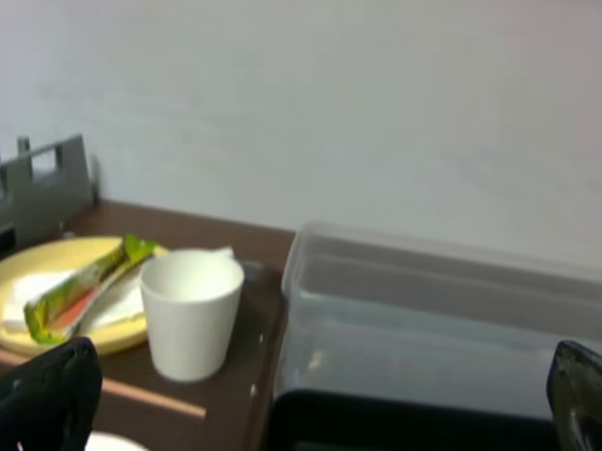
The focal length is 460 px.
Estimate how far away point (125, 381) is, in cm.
34.6
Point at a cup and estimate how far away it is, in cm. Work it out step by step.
Position in the image: (191, 278)
Opposite edges: (188, 250), (206, 376)
Span in pixels = √((206 − 188)² + (376 − 250)²) = 127 px
Real span ≈ 10.1 cm
Distance from the camera = focal length × real span ÷ span in pixels = 460 × 10.1 ÷ 127 = 36.6 cm
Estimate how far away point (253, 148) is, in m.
0.610
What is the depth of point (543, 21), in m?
0.529
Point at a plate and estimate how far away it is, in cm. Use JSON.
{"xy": [61, 256], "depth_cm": 48.1}
